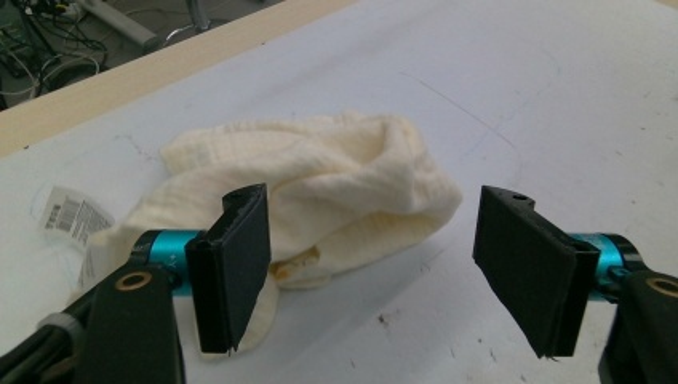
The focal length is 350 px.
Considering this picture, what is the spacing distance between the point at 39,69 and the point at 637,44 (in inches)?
63.60

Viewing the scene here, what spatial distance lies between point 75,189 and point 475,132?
28.5cm

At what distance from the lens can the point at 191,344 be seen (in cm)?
17.5

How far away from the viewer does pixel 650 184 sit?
248mm

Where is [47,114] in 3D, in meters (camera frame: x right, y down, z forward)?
(-0.227, -0.060, 0.267)

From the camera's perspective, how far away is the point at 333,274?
0.655ft

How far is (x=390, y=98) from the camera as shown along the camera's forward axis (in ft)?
0.942

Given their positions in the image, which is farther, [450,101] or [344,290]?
[450,101]

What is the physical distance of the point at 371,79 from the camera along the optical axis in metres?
0.299

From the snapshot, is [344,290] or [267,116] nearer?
[344,290]

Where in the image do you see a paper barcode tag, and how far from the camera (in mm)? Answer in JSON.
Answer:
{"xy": [75, 216], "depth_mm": 201}

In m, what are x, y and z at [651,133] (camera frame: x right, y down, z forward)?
(0.251, -0.047, 0.277)

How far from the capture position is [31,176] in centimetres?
22.8

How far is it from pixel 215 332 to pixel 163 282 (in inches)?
0.69

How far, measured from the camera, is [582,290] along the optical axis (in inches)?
2.81

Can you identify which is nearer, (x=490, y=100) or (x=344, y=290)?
(x=344, y=290)

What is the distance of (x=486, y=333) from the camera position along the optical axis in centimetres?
18.5

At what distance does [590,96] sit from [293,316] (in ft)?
1.010
